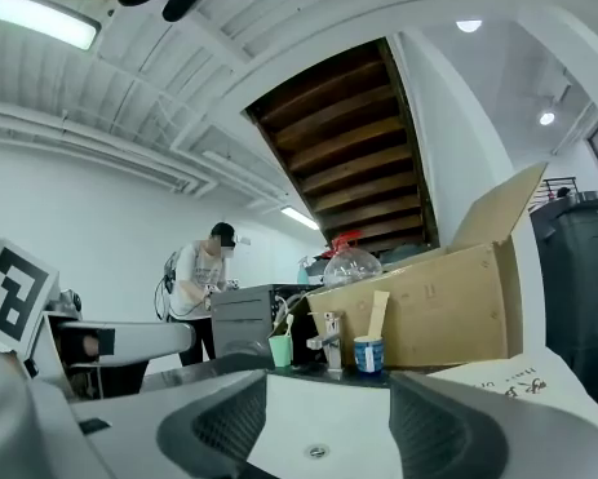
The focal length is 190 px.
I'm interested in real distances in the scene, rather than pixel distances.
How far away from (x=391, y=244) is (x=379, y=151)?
118.0 centimetres

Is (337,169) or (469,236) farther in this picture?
(337,169)

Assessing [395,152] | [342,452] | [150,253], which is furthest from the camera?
[150,253]

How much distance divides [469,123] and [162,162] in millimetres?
2474

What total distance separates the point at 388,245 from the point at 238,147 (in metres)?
2.199

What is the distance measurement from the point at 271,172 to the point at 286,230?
153.2cm

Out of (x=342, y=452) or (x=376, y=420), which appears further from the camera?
(x=376, y=420)

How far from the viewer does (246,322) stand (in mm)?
906

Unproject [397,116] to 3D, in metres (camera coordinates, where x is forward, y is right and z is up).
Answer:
(1.505, 0.820, 1.116)

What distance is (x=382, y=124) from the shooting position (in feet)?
5.142

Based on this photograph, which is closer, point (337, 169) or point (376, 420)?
point (376, 420)

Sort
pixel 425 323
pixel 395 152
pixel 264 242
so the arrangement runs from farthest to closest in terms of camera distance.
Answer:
pixel 264 242
pixel 395 152
pixel 425 323

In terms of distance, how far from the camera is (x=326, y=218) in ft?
8.094

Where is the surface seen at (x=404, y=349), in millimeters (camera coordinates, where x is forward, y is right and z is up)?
(404, 270, -276)

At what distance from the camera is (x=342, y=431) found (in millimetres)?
204

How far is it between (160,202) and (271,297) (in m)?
2.181

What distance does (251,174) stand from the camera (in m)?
2.414

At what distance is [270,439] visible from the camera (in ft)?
0.670

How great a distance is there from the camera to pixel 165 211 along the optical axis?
222.8 cm

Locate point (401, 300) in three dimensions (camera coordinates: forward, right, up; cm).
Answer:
(42.2, 25.0, -14.4)

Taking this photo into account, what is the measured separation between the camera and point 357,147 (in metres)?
1.764

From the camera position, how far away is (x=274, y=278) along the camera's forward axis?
11.482 ft

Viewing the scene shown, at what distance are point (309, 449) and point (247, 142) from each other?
2.272 meters
